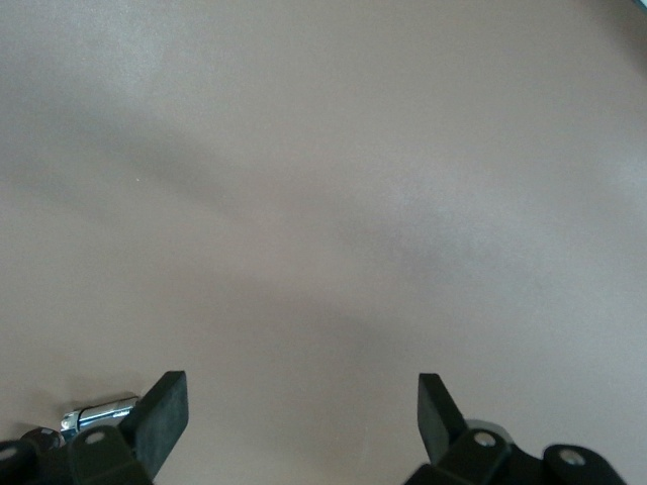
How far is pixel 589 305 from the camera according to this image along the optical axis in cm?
37.6

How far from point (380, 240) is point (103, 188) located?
0.215 m

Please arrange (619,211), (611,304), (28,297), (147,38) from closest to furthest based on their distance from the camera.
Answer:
(147,38)
(28,297)
(619,211)
(611,304)

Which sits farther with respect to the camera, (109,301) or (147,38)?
(109,301)

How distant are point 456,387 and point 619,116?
0.279 m

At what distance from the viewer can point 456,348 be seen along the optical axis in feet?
1.210

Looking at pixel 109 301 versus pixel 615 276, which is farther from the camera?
pixel 615 276

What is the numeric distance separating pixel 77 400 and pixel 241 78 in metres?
0.298

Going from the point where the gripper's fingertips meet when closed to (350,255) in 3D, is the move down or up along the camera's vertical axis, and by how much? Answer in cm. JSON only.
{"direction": "up", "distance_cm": 5.5}

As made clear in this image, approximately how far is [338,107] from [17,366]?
1.076 feet

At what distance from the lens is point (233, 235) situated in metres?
0.307

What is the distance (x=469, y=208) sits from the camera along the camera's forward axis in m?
0.328

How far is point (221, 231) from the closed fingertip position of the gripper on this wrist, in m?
0.174

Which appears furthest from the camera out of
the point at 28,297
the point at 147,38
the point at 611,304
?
the point at 611,304

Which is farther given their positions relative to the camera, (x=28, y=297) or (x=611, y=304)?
(x=611, y=304)

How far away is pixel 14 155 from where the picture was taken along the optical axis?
0.884 feet

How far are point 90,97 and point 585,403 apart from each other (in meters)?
0.536

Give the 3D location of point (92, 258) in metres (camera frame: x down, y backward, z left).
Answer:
(0.009, -0.297, 0.179)

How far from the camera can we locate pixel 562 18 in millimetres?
293

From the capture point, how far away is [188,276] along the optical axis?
1.024 feet

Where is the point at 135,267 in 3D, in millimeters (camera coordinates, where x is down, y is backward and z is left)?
(16, -304, 149)

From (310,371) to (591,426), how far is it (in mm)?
325

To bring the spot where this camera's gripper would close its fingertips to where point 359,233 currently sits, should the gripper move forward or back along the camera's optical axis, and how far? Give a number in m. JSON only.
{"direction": "forward", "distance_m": 0.157}

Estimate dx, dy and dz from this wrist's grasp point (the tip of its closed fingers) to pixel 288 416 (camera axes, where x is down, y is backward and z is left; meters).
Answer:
(0.097, -0.201, 0.025)

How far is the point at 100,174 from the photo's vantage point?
28.1 cm

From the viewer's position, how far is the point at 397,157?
30.7 centimetres

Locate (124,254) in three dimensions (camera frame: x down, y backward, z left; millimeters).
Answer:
(6, -300, 155)
